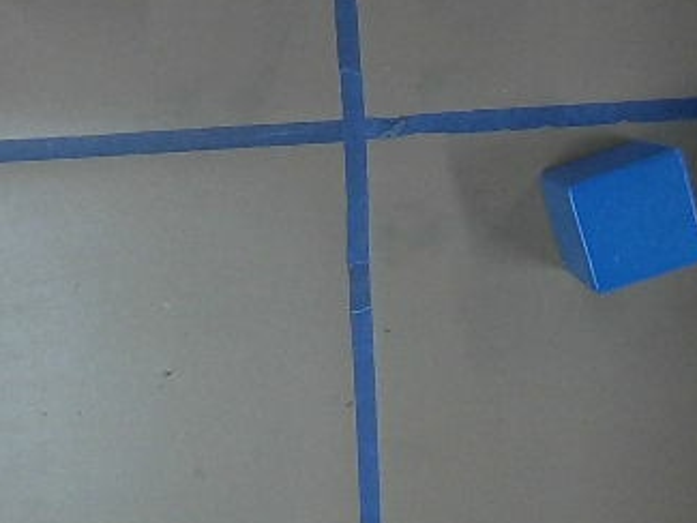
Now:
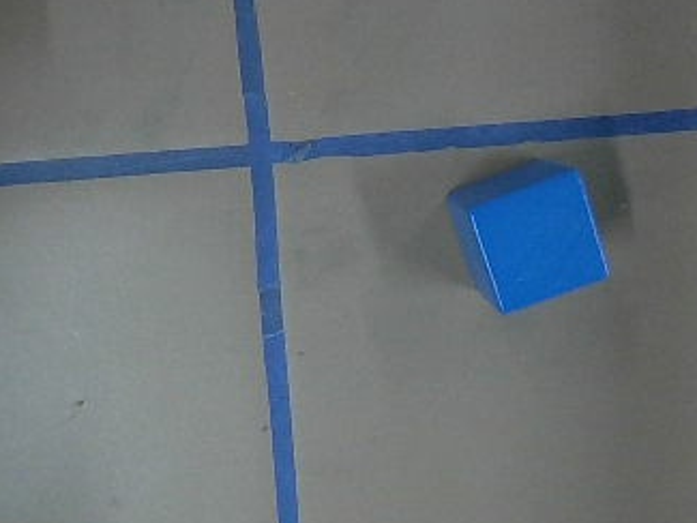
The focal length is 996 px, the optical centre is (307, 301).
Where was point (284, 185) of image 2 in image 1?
[376, 161]
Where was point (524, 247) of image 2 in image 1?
[622, 226]
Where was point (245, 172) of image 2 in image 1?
[339, 147]
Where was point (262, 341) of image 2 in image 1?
[350, 317]
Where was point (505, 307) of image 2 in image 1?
[599, 287]
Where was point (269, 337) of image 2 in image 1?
[356, 313]
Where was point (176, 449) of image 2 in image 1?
[261, 422]
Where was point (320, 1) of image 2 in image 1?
out of view
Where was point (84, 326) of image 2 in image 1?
[175, 298]
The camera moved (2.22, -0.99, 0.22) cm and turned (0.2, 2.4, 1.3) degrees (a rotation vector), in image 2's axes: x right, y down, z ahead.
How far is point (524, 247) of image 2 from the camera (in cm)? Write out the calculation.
Match in image 1: (622, 226)
Lens distortion: small
With the camera's turn undone = (622, 226) rotated by (-0.2, -2.4, -1.3) degrees = (575, 224)
Shift in x = 575 - 524 = 51 px
Pixels from centre = 575 - 307 = 268 px
Depth = (focal length × move right - pixels from centre × move ahead) / shift = (996 × 2.22 - 268 × 0.22) / 51 = (2211.12 - 58.96) / 51 = 2152.16 / 51 = 42.2 cm
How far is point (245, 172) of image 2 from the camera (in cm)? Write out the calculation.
Match in image 1: (339, 147)
Lens distortion: small
With the camera's turn undone = (339, 147) rotated by (-0.2, -2.4, -1.3) degrees = (294, 150)
Shift in x = 294 - 245 = 49 px
Pixels from centre = 294 - 307 = -13 px
Depth = (focal length × move right - pixels from centre × move ahead) / shift = (996 × 2.22 - (-13) × 0.22) / 49 = (2211.12 - (-2.86)) / 49 = 2213.98 / 49 = 45.2 cm
